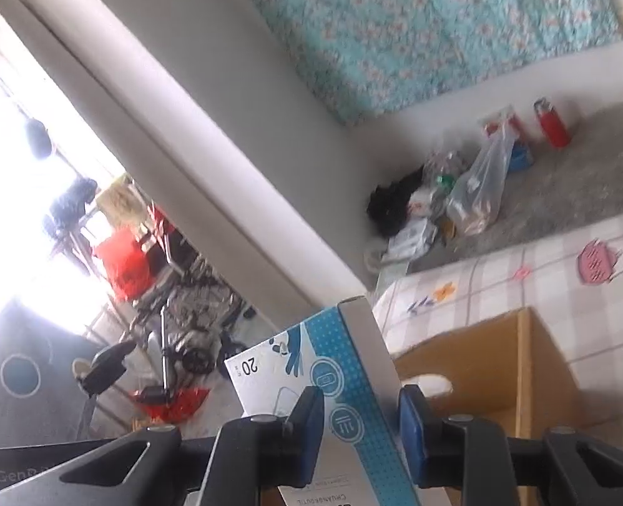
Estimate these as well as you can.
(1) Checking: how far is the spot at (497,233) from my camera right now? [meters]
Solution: About 1.55 m.
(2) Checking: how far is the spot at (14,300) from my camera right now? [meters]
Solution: About 2.28 m.
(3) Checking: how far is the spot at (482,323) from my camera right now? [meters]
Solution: About 0.34 m.
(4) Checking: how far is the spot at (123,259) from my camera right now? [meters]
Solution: About 2.32 m.
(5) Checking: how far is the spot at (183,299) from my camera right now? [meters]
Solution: About 2.21 m.
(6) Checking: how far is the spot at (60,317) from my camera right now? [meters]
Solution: About 2.50 m.
